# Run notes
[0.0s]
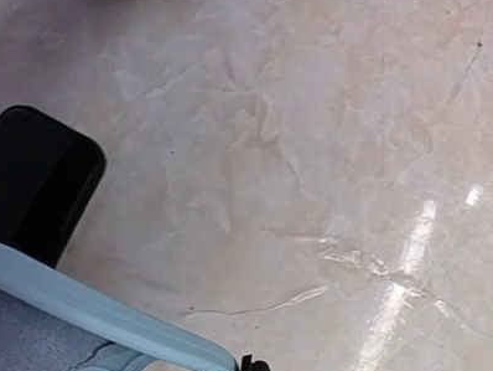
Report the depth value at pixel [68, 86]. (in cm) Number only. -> 24.8
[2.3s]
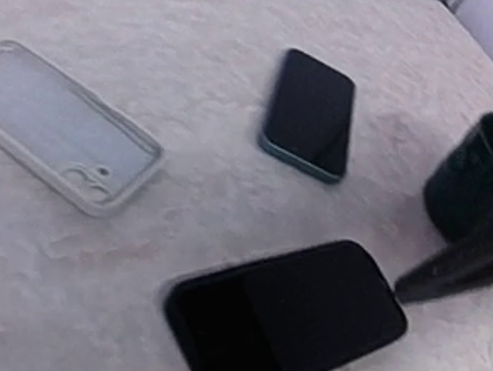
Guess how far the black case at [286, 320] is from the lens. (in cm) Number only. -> 32.7
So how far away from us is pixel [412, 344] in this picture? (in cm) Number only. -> 36.8
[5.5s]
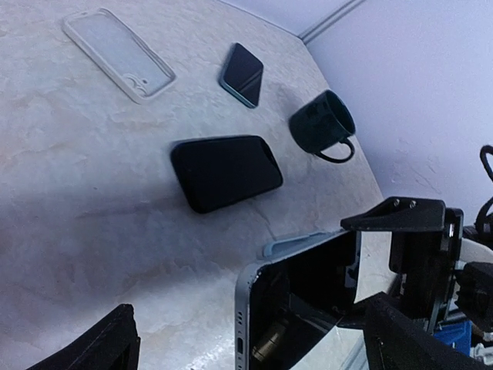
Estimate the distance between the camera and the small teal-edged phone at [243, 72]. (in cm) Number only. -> 41.3
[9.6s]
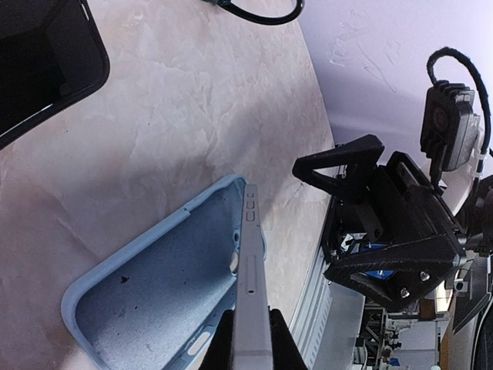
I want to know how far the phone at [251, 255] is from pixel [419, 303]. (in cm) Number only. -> 412.0
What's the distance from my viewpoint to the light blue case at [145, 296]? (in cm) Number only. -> 12.1
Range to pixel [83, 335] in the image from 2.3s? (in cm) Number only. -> 28.3
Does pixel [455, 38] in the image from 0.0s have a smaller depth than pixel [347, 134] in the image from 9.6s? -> Yep
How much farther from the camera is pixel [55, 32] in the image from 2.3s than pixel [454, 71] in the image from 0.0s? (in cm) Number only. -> 15.0
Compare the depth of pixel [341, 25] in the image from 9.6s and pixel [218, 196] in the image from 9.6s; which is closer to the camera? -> pixel [218, 196] in the image from 9.6s
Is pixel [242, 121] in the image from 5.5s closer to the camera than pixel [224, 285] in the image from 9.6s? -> Nope
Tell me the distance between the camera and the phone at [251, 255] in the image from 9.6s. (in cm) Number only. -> 8.1
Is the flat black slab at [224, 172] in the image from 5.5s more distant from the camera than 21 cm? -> Yep
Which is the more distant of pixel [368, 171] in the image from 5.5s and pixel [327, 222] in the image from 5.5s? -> pixel [368, 171] in the image from 5.5s
